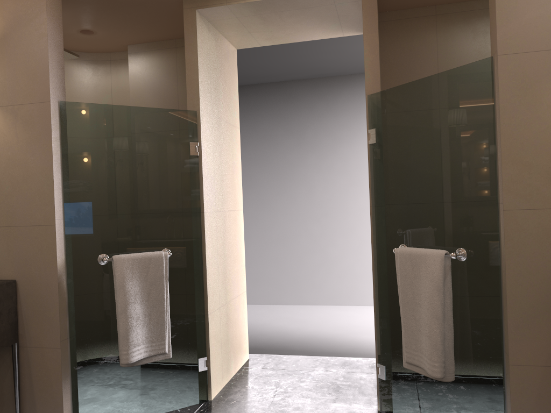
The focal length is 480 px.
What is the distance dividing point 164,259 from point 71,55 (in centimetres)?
151

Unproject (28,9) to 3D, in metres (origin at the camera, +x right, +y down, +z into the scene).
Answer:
(-1.29, -1.03, 2.49)

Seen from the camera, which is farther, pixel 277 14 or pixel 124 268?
pixel 277 14

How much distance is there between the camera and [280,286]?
18.6 ft

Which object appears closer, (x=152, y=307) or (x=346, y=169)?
(x=152, y=307)

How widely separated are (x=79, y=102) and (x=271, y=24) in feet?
12.0

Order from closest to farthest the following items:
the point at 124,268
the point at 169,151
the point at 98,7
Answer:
the point at 124,268 → the point at 98,7 → the point at 169,151

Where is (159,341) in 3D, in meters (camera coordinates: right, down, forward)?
(-0.66, 0.77, 2.72)

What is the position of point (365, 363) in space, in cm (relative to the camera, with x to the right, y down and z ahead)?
(66, 115, 351)

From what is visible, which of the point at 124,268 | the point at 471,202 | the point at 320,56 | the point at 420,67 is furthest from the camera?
the point at 471,202

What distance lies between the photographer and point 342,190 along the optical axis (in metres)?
5.49

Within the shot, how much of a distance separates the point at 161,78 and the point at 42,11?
1266mm

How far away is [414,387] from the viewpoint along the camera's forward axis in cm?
511

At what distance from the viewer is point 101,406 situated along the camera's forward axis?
4941 millimetres

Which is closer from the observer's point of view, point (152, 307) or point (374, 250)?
point (152, 307)

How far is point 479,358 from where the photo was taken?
189 inches

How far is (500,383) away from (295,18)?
3.85 m

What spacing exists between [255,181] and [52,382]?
3.58 metres

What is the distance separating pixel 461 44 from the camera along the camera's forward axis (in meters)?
3.18

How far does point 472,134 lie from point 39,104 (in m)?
4.40

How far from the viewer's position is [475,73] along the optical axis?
5.31 meters

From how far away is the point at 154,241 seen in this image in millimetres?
6010

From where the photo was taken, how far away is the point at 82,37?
3.56 m
